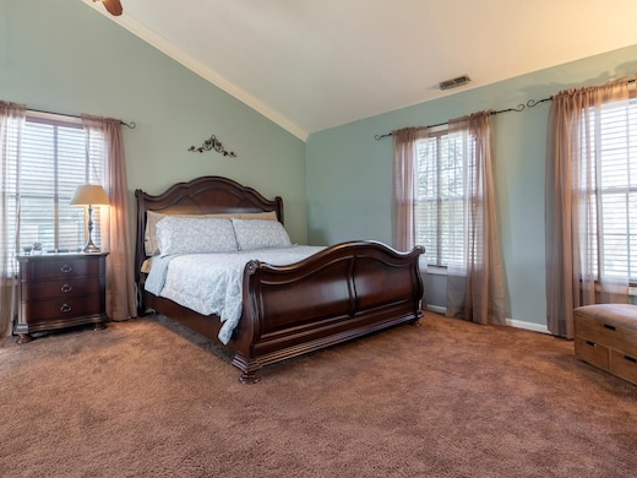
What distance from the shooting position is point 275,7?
323cm

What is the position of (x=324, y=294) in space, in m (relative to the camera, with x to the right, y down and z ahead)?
(0.03, 0.42, 2.69)

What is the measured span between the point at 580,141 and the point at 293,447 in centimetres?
336

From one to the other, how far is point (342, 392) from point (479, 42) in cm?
314

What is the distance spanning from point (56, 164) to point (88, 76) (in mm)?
993

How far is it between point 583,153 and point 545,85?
0.74m

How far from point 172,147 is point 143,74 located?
854mm

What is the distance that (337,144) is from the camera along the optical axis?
5.08m

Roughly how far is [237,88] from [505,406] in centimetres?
448

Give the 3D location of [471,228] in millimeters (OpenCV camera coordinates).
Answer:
(1554, -108, 3777)

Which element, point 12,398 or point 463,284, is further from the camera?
point 463,284

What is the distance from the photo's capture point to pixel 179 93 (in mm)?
4173

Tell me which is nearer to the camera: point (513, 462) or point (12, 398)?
point (513, 462)

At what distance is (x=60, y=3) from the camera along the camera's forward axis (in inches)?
132

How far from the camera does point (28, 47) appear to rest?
10.3 ft

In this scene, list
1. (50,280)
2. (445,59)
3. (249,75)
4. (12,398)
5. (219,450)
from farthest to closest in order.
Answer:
(249,75)
(445,59)
(50,280)
(12,398)
(219,450)

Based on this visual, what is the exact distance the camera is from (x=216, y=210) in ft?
14.3

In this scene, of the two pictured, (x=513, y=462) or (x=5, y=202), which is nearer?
(x=513, y=462)

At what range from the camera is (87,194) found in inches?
124

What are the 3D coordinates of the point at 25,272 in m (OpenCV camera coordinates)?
(-2.51, 0.29, 2.82)

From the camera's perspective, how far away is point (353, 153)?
488 cm

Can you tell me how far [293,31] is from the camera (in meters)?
3.46

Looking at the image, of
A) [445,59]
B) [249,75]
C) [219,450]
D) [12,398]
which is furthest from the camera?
[249,75]
